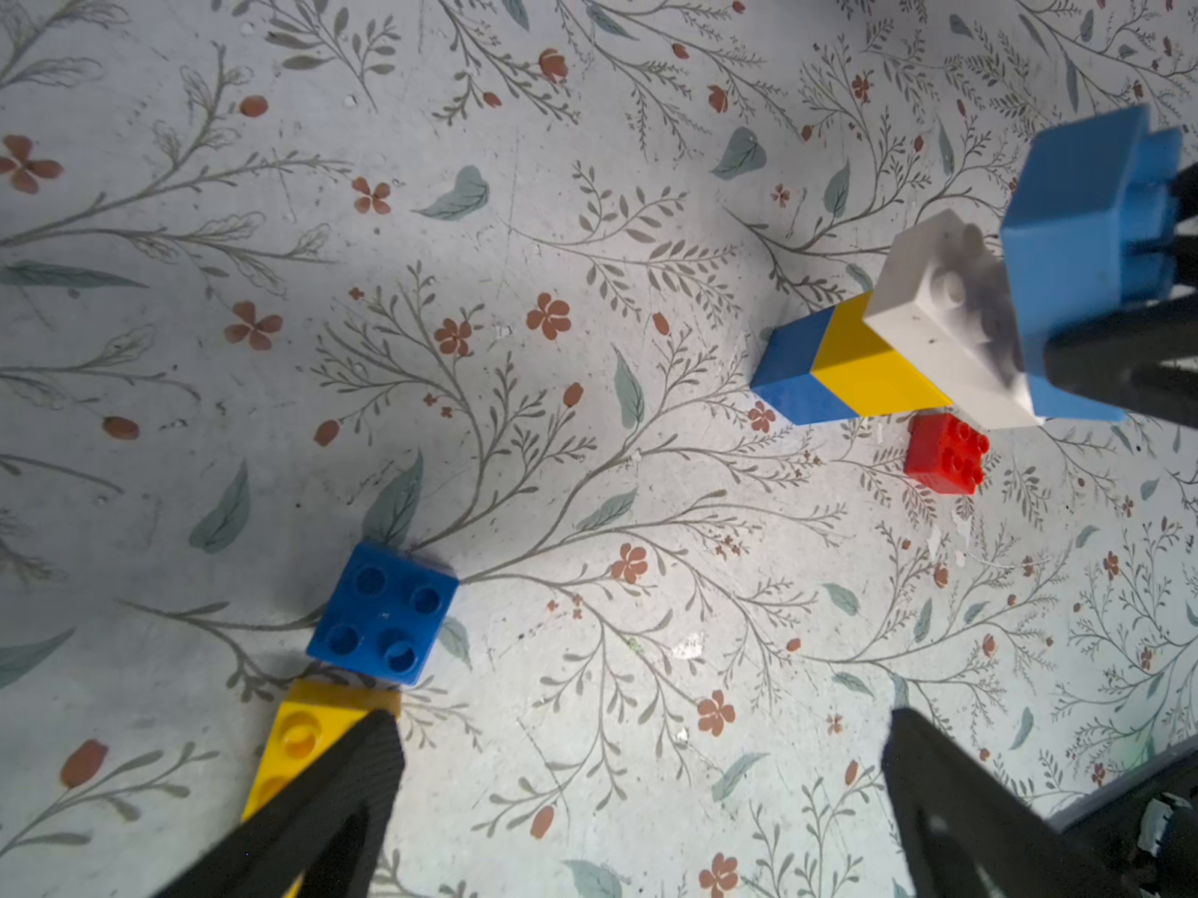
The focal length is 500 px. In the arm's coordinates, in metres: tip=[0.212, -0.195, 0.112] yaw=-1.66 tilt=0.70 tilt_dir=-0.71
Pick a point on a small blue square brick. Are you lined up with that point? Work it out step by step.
Small blue square brick: at (377, 631)
Going straight down, the gripper lands at: (520, 619)
Gap right in the image ≈ -0.047 m
Gap up in the image ≈ 0.005 m, ignoring height (the point only appears below the landing spot because of the viewpoint)
Image right, in the arm's axes = (cos(yaw), sin(yaw)) = (cos(-1.66), sin(-1.66)) = (-0.089, -0.996)
Image up, in the arm's axes = (-sin(yaw), cos(yaw)) = (0.996, -0.089)
Move = gap right * image right + gap up * image up = -0.047 * (-0.089, -0.996) + 0.005 * (0.996, -0.089) = (0.009, 0.046) m
Goal = tip + move = (0.212, -0.195) + (0.009, 0.046) = (0.221, -0.149) m
Distance to move = sqrt(0.009^2 + 0.046^2) = 0.047 m
Lined up (within 0.02 m)? 0.047 >= 0.02, so no
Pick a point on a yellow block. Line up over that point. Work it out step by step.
Yellow block: at (861, 369)
Going straight down, the gripper lands at: (520, 619)
Gap right in the image ≈ 0.104 m
Gap up in the image ≈ 0.083 m
Image right, in the arm's axes = (cos(yaw), sin(yaw)) = (cos(-1.66), sin(-1.66)) = (-0.089, -0.996)
Image up, in the arm's axes = (-sin(yaw), cos(yaw)) = (0.996, -0.089)
Move = gap right * image right + gap up * image up = 0.104 * (-0.089, -0.996) + 0.083 * (0.996, -0.089) = (0.073, -0.111) m
Goal = tip + move = (0.212, -0.195) + (0.073, -0.111) = (0.285, -0.306) m
Distance to move = sqrt(0.073^2 + (-0.111)^2) = 0.133 m
Lined up already (within 0.02 m)? 0.133 >= 0.02, so no
